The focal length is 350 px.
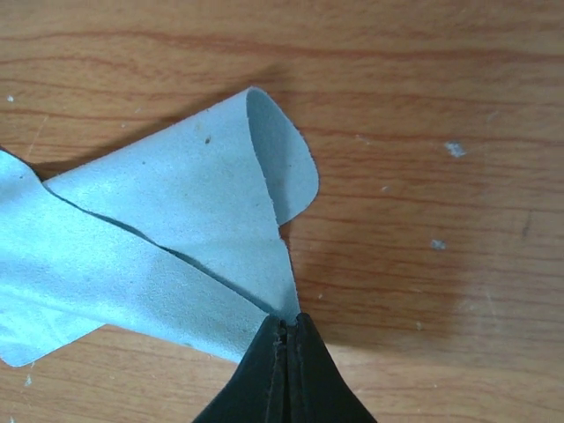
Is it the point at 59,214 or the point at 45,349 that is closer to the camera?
the point at 59,214

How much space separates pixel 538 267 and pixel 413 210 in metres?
0.032

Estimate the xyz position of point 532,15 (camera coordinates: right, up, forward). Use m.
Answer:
(0.049, 0.038, 0.067)

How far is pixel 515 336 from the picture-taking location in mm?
85

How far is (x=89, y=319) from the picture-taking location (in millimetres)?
116

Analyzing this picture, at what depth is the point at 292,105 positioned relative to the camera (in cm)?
8.3

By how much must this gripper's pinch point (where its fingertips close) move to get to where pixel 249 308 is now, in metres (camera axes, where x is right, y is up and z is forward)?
(-0.010, 0.005, 0.002)

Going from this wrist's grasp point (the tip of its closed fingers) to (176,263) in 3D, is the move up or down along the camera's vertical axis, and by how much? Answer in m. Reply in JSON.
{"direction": "up", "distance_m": 0.017}

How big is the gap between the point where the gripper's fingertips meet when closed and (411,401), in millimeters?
42

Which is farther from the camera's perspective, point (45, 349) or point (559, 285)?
point (45, 349)

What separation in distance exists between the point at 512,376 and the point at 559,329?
0.017 m

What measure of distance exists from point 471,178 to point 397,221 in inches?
0.75

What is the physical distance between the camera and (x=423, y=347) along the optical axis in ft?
0.302

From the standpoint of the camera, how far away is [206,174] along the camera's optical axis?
0.269 feet

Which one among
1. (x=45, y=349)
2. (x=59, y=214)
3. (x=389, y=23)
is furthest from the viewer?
(x=45, y=349)

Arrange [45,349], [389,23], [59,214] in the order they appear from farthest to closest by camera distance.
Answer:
[45,349] > [59,214] > [389,23]

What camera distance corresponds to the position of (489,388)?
9.1cm

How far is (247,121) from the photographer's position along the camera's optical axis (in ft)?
0.244

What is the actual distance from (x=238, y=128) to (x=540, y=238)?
0.073 m

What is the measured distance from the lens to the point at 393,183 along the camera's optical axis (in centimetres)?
8.2

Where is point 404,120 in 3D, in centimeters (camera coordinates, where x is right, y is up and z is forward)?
(2.8, 2.0, 7.8)

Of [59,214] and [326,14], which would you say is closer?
[326,14]

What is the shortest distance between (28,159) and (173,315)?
2.58 inches

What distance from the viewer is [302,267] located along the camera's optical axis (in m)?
0.094

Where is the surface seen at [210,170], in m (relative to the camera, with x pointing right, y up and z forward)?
(-0.017, 0.009, 0.081)

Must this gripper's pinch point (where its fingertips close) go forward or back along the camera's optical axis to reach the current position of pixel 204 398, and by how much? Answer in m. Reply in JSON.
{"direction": "forward", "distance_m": 0.020}
